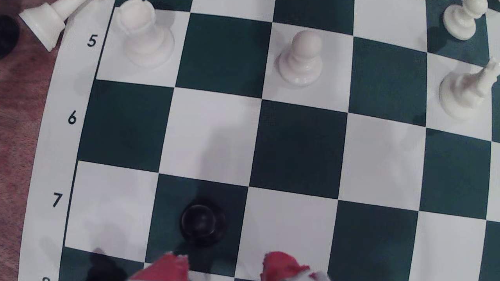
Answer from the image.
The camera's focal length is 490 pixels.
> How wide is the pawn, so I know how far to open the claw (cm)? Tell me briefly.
1.8 centimetres, roughly.
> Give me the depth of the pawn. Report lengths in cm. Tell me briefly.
17.9 centimetres from the camera.
